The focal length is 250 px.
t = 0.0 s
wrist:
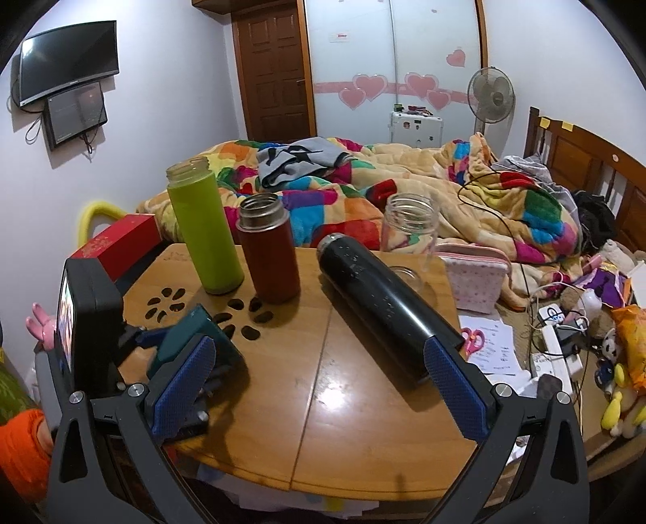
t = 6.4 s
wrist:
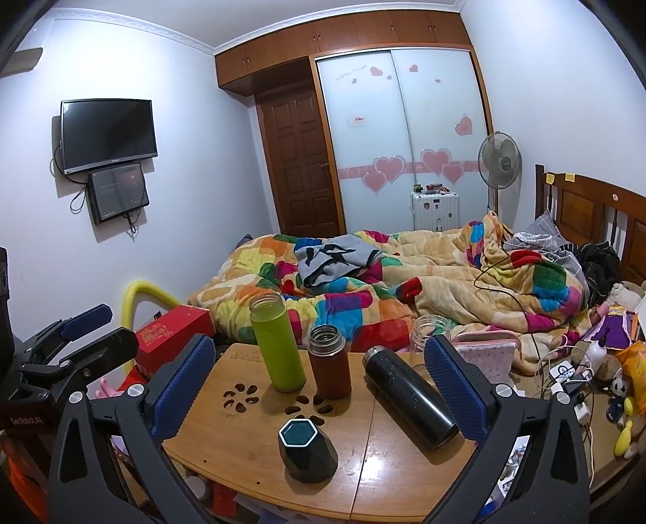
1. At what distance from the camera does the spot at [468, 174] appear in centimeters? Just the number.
179.0
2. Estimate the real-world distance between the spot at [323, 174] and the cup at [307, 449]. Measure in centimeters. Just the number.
279.6
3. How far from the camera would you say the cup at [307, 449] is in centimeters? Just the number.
22.0
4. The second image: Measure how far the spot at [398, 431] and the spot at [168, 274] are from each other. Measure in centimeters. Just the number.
164.5
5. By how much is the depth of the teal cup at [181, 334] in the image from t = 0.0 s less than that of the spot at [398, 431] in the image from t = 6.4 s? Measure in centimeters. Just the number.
11.4
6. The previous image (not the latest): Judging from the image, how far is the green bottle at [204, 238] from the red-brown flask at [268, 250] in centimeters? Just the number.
8.6
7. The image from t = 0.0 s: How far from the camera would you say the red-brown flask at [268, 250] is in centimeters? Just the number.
25.6
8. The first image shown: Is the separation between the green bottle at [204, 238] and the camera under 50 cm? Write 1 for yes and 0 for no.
1
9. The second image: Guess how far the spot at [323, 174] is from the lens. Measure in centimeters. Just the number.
271.3
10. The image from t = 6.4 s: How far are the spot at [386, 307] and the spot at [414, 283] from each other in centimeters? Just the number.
13.2
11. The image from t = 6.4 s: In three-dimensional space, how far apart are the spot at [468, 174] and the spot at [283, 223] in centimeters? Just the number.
221.8
